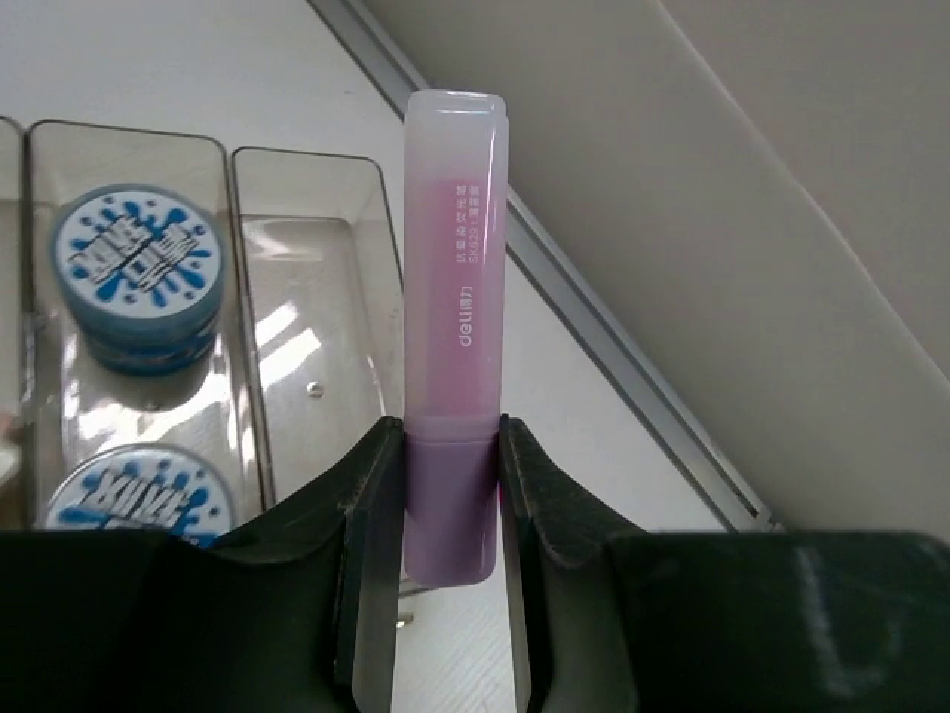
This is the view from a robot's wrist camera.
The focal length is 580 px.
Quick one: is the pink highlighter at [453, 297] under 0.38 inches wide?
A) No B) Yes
A
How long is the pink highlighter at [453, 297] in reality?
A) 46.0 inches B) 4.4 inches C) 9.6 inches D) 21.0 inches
B
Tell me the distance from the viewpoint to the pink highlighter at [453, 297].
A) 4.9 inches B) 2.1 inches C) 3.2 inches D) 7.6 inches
A
